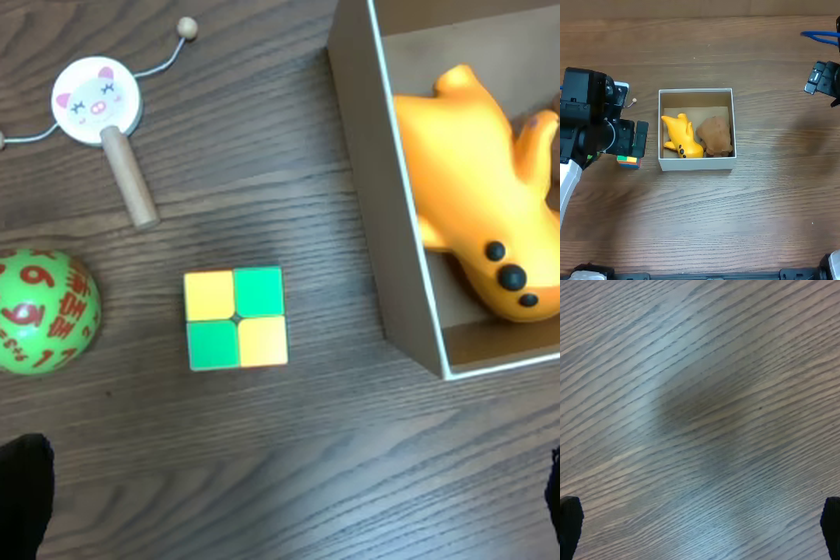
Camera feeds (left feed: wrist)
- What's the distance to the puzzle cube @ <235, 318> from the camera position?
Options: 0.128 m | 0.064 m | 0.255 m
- 0.255 m
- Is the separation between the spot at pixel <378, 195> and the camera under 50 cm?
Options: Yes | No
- Yes
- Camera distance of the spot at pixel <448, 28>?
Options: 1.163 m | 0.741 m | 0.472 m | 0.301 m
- 0.301 m
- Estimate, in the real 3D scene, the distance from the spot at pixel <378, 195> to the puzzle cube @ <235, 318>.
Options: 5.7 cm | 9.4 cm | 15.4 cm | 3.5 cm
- 9.4 cm
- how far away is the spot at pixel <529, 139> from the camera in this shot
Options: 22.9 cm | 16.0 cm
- 22.9 cm
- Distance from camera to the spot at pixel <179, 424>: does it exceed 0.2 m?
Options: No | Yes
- Yes
